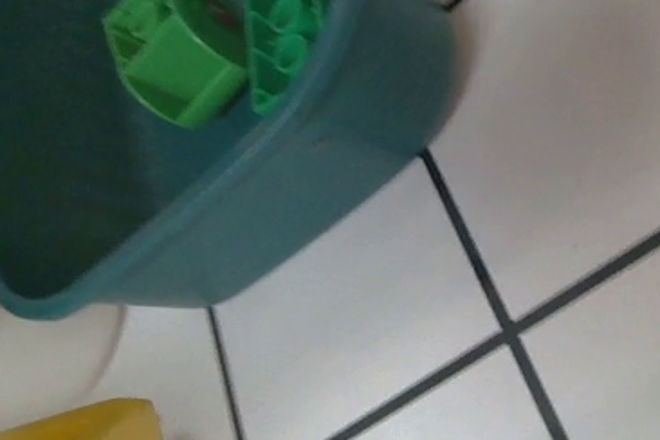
- If the image were flipped top to bottom before planning, on which side, right or left, would the teal bin at (110,202) appear?
= left
- Scanning the photo from its right edge to its left, does the centre come before or after the teal bin at (110,202)?
= before
